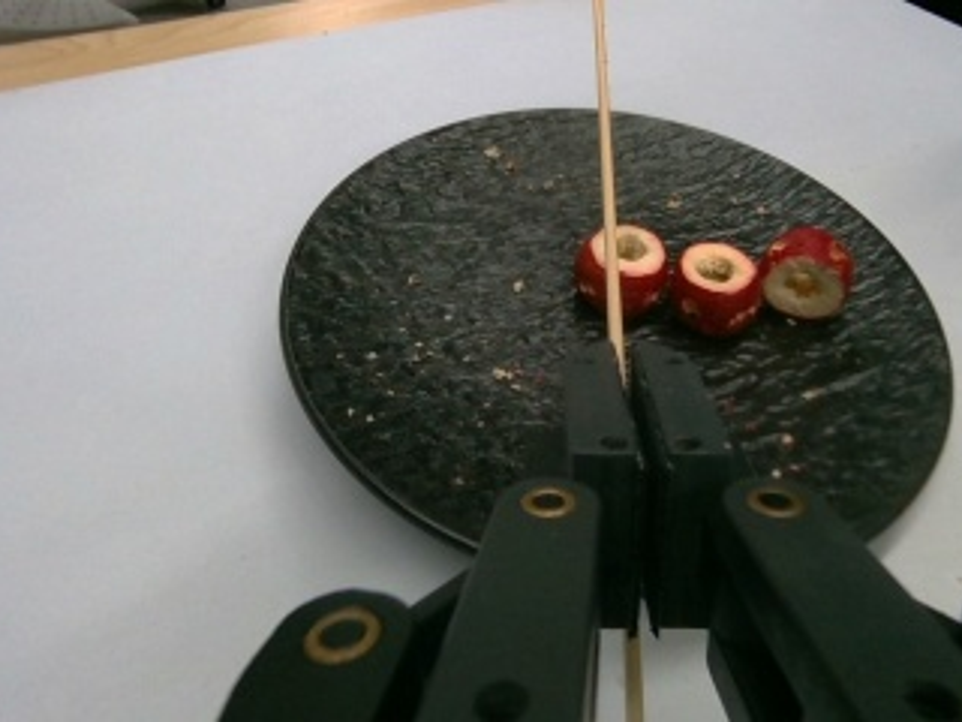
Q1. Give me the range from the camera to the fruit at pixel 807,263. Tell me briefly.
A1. 8.1 inches, roughly.

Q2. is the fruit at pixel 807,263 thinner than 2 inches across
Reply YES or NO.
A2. YES

